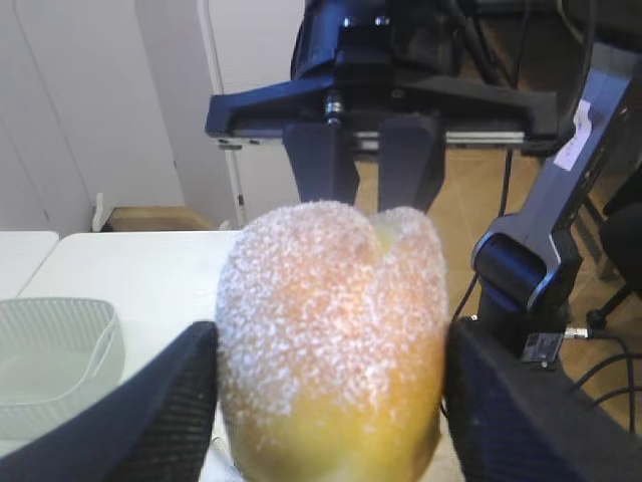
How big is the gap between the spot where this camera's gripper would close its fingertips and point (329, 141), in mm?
88

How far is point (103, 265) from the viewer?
0.827m

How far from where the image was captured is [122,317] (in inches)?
28.75

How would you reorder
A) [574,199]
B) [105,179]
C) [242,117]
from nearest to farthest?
[242,117] < [574,199] < [105,179]

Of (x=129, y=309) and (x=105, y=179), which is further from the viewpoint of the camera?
(x=105, y=179)

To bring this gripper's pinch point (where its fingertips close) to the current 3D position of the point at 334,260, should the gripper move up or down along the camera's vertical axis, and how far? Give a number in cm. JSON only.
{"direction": "up", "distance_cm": 2.4}

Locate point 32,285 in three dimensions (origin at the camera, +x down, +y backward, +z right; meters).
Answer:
(0.098, -0.796, -0.462)

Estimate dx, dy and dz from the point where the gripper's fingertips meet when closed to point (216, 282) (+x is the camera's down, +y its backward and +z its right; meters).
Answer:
(0.060, -0.656, -0.169)

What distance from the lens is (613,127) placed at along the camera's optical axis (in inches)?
17.57

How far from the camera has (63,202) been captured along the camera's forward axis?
72.37 inches

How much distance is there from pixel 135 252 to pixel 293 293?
0.810 m

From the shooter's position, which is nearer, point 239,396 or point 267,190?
point 239,396

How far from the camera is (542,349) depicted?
1.880 ft

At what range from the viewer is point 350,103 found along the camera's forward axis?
0.189 metres

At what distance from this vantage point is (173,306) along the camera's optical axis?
741 mm

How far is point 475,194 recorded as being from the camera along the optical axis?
2.192 metres

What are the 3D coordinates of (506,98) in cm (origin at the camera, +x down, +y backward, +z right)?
(-4.6, -18.2, 6.7)

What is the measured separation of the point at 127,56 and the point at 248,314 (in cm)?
182.6

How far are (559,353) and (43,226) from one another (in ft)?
5.499

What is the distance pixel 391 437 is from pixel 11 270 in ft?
2.974

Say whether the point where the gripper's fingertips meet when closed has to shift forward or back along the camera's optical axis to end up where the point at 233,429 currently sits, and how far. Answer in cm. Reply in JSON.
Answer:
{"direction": "back", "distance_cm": 1.9}

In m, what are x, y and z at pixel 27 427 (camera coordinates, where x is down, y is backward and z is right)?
(0.226, -0.556, -0.329)

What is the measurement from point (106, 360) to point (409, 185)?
52.8 centimetres

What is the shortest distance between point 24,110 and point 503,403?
186.2 centimetres

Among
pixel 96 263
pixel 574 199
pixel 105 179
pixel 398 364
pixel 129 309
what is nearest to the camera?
pixel 398 364

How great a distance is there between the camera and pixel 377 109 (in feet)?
0.620

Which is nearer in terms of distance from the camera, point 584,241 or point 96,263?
point 96,263
